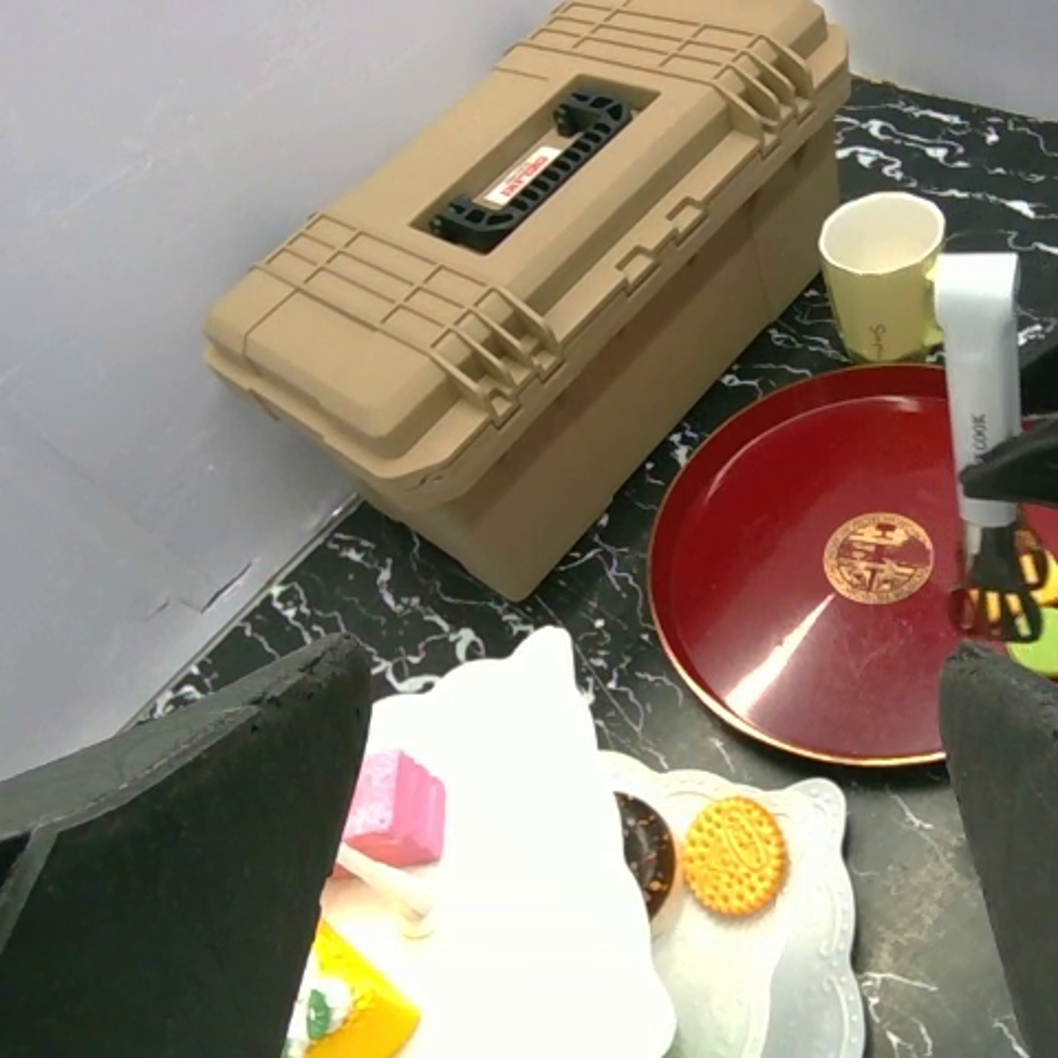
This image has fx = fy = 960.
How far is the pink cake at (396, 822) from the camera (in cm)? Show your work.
Real size ≈ 3.3 cm
Opposite edges: (386, 863), (413, 761)
Apparent size = √((413 - 386)² + (863 - 761)²) = 106 px
Distance from the camera = focal length × real size / apparent size = 960 × 3.3 / 106 = 29.9 cm
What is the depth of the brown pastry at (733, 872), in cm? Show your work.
Real size ≈ 4.7 cm
Opposite edges: (733, 799), (733, 915)
Apparent size = 915 - 799 = 116 px
Distance from the camera = focal length × real size / apparent size = 960 × 4.7 / 116 = 38.9 cm
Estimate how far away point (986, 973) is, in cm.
48.0
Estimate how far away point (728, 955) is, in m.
0.387
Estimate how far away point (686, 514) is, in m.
0.675
